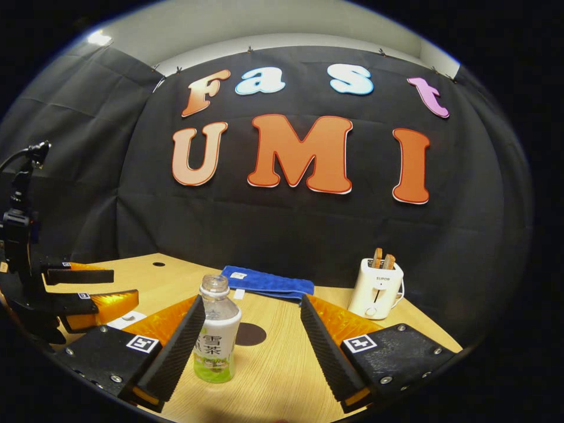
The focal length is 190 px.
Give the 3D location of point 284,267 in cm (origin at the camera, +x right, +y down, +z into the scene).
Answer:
(1.0, 19.4, 54.9)

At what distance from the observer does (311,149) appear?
0.504 meters

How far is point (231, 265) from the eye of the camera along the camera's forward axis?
1.930 ft

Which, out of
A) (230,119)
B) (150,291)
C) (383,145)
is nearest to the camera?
(150,291)

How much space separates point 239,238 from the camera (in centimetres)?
57.4

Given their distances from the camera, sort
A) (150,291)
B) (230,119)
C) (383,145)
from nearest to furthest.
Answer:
(150,291) → (383,145) → (230,119)

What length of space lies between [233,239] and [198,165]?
327 mm

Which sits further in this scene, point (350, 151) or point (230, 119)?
point (230, 119)

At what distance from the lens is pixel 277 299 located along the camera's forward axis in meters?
0.440

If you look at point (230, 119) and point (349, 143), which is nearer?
point (349, 143)

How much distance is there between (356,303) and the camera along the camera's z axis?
0.350 meters

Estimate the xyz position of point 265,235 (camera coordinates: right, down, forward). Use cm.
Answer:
(-4.9, 8.1, 55.4)

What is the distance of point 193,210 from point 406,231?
0.701 metres

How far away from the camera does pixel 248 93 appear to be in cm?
56.7

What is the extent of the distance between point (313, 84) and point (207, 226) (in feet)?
2.276

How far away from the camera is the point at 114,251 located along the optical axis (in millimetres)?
623

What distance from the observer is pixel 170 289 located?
39.0cm

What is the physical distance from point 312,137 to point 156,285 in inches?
25.71

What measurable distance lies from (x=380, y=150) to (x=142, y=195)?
0.910 metres

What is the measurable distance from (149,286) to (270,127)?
64.0 centimetres

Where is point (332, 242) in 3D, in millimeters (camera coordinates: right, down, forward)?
(145, 97, 511)

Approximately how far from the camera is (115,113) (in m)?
0.517
